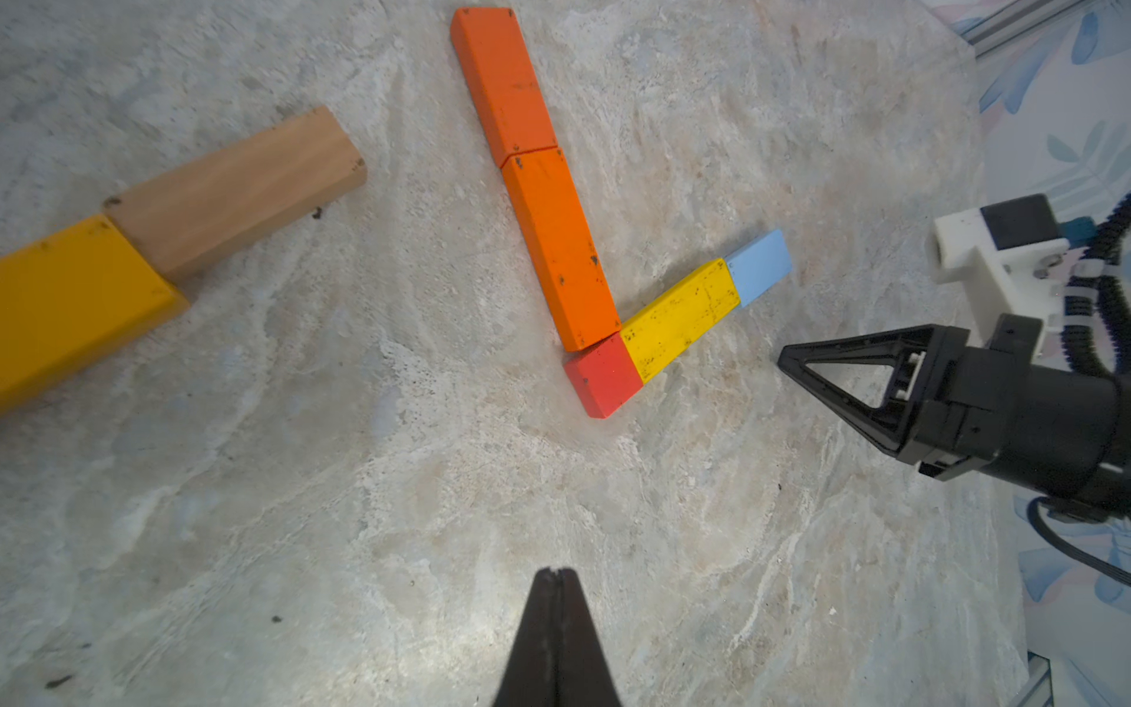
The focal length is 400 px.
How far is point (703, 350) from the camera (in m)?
0.25
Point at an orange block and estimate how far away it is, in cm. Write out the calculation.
Pixel: (489, 42)
Opposite edges: (470, 91), (533, 69)
Size in the image = √((533 - 470)² + (91 - 69)²) = 67 px
Actual size ≈ 3.1 cm
Depth = focal length · actual size / size in the image = 400 · 3.1 / 67 = 18.5 cm
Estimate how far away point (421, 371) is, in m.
0.17
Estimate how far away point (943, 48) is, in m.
0.43
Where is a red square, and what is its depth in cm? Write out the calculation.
Pixel: (602, 374)
Opposite edges: (590, 347), (620, 406)
Size in the image = √((620 - 590)² + (406 - 347)²) = 66 px
Actual size ≈ 3.2 cm
Depth = focal length · actual size / size in the image = 400 · 3.2 / 66 = 19.4 cm
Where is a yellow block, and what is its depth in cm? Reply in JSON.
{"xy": [108, 286], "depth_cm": 11.7}
